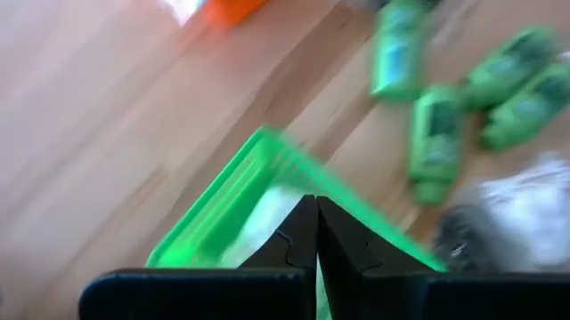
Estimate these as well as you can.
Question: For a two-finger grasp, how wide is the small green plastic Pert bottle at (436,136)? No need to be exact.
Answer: My estimate is 4 cm.

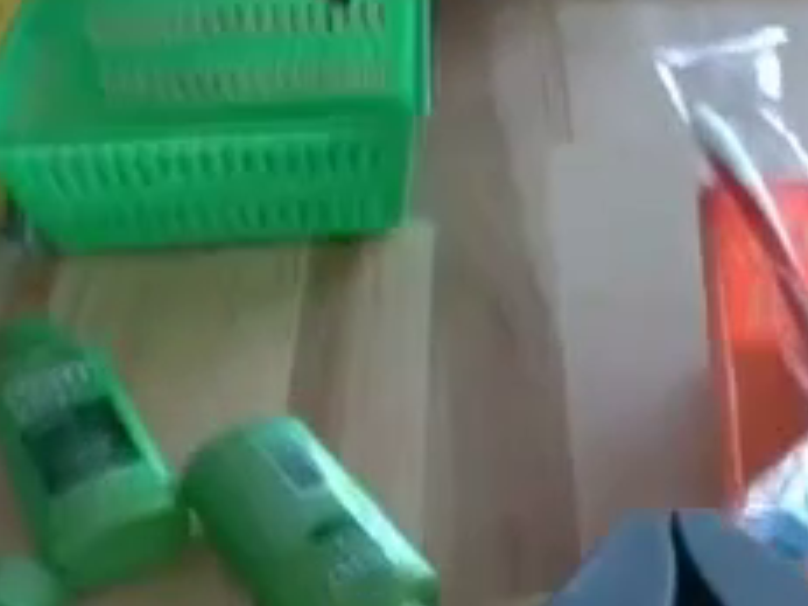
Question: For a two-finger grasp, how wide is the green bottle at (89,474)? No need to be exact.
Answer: My estimate is 4 cm.

